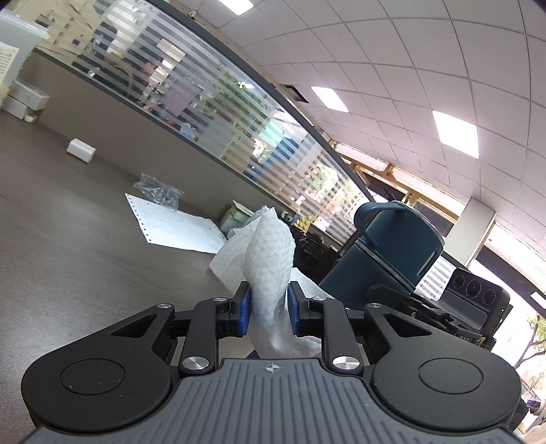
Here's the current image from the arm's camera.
Depth to the point at column 227, row 61, please.
About 44.6 cm.
Camera-to-point at column 98, row 298 range?
About 18.0 cm.
Determine whether the point at column 442, row 98 is positioned farther from the camera than the point at column 130, row 106. Answer yes or no.
Yes.
what is distance between the point at column 227, row 61 and the point at column 354, row 77
About 289.8 cm.
